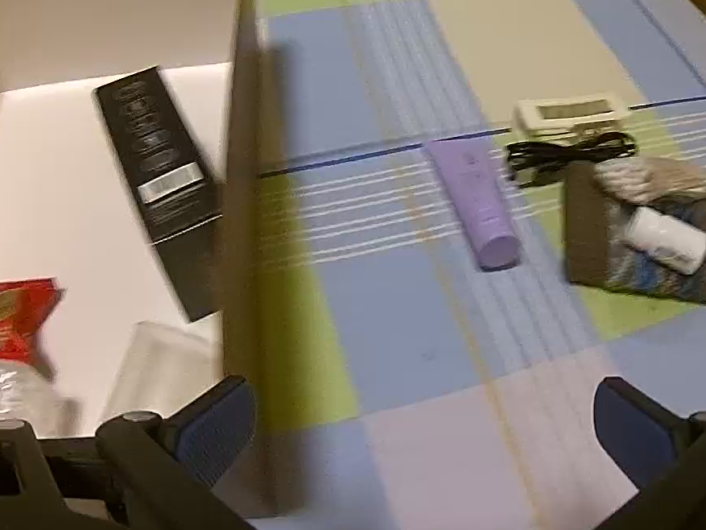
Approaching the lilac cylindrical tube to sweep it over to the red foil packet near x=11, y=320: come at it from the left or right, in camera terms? right
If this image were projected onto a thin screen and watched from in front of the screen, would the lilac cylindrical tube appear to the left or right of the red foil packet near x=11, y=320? right
